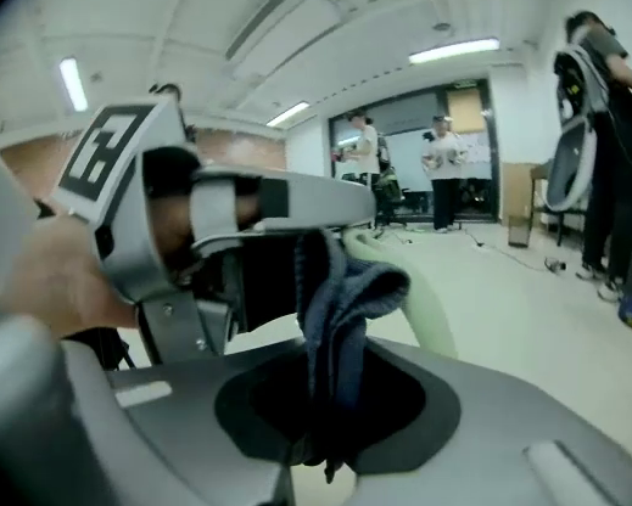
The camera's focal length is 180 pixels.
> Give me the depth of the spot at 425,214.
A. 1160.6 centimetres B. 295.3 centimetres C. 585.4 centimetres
B. 295.3 centimetres
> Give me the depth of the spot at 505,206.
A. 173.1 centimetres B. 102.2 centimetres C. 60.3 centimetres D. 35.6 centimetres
A. 173.1 centimetres
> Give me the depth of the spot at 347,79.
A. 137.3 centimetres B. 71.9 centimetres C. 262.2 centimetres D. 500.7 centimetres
C. 262.2 centimetres
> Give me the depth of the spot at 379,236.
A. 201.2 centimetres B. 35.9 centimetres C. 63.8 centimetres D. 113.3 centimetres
A. 201.2 centimetres
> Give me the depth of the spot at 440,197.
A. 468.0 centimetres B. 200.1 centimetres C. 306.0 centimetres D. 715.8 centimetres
B. 200.1 centimetres
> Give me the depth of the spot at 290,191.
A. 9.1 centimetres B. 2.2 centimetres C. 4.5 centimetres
A. 9.1 centimetres
